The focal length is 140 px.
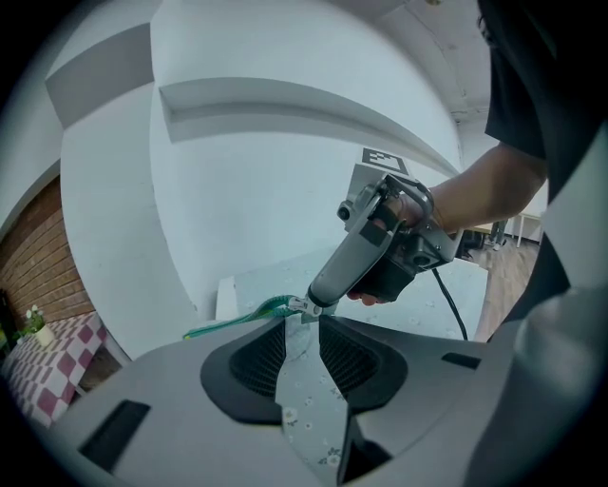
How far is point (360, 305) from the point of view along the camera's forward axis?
1.018ft

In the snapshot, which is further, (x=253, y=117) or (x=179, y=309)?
(x=253, y=117)

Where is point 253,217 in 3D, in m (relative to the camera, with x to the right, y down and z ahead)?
(-0.210, -0.113, 0.573)

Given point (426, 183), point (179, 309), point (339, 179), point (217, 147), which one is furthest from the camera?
point (426, 183)

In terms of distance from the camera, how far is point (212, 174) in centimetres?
46.4

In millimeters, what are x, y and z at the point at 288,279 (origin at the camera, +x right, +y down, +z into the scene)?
(-52, 118, 477)

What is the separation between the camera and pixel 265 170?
0.56 metres

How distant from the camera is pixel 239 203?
1.760ft

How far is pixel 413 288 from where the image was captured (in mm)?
322

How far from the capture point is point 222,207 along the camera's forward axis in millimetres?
510

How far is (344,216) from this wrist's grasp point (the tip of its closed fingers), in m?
0.13

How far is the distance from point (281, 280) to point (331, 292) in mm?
399

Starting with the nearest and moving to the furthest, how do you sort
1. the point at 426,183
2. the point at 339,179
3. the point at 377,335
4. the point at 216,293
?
the point at 377,335
the point at 216,293
the point at 339,179
the point at 426,183

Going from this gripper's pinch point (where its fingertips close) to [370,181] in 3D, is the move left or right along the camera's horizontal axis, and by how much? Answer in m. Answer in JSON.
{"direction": "right", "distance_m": 0.062}

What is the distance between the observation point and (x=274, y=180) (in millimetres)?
580

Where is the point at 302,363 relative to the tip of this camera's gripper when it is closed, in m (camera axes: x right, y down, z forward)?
(-0.010, 0.143, 0.086)

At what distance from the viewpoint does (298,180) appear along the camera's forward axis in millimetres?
631

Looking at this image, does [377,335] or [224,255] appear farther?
[224,255]

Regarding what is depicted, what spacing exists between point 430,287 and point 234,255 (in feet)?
2.27

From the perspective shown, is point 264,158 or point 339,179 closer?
point 264,158

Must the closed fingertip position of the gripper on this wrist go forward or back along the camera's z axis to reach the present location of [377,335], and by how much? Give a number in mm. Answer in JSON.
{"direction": "back", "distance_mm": 45}

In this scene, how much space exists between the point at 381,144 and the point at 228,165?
1031 millimetres

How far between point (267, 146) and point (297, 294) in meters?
0.60

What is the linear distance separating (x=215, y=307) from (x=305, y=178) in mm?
714

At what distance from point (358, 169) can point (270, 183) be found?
51.9 centimetres

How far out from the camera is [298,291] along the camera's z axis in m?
0.41

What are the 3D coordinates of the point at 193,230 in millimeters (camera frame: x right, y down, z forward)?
(-424, -53, 472)
